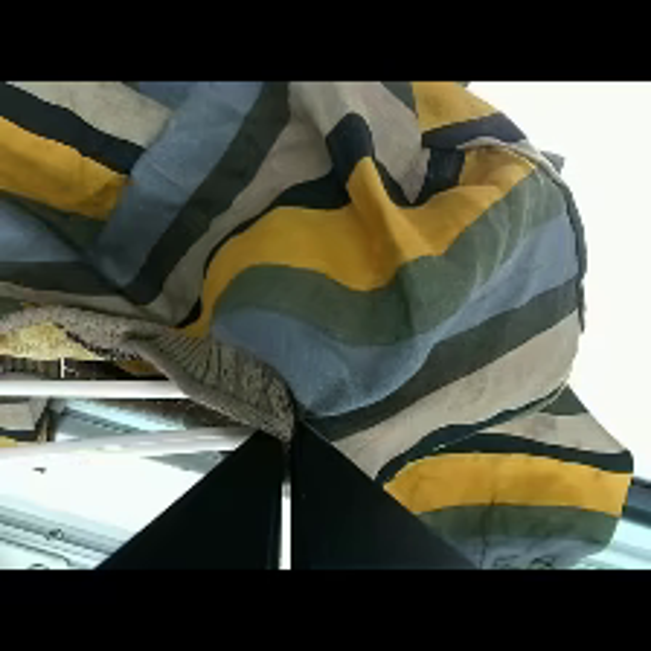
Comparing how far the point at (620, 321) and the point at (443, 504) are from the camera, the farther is the point at (443, 504).
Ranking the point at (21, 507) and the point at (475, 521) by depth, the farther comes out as the point at (21, 507).
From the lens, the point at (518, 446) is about 14.0 in away.
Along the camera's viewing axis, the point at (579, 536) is 14.4 in out.
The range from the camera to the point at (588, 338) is 12.6 in.
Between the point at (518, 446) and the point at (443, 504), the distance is 2.1 in.
